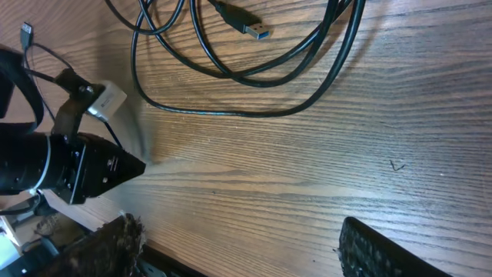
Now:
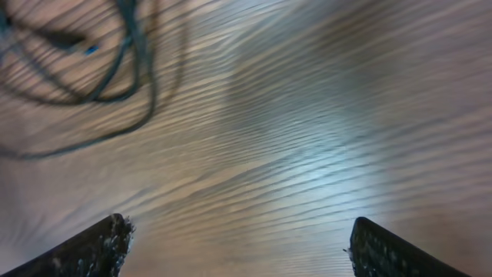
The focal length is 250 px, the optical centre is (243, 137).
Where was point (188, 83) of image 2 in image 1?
[340, 95]
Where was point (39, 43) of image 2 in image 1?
[215, 13]
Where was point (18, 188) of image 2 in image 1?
[128, 123]
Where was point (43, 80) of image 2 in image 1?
[198, 45]
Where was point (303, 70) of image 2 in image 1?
[483, 127]
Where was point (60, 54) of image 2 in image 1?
[226, 28]
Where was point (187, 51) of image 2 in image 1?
[357, 65]
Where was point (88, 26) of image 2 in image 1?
[265, 12]
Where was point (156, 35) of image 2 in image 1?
[332, 41]
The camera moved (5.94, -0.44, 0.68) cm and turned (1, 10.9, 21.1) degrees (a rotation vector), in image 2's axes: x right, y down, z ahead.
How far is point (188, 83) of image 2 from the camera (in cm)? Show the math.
Same point in image 1: (340, 95)
Lens distortion: small
Corrected for the turn = (340, 95) rotated by (-1, -10.9, -21.1) degrees = (270, 79)
Shift in x = 270 - 188 = 82 px
Pixels from centre = 270 - 243 = 27 px
Depth = (focal length * move right - pixels from centre * move ahead) / shift = (250 * 5.94 - 27 * 0.68) / 82 = (1485 - 18.36) / 82 = 1466.64 / 82 = 17.9 cm
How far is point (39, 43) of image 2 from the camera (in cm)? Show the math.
Same point in image 1: (215, 13)
Lens distortion: small
Corrected for the turn = (215, 13) rotated by (-1, -10.9, -21.1) degrees = (122, 39)
Shift in x = 122 - 39 = 83 px
Pixels from centre = 122 - 243 = -121 px
Depth = (focal length * move right - pixels from centre * move ahead) / shift = (250 * 5.94 - (-121) * 0.68) / 83 = (1485 - (-82.28)) / 83 = 1567.28 / 83 = 18.9 cm
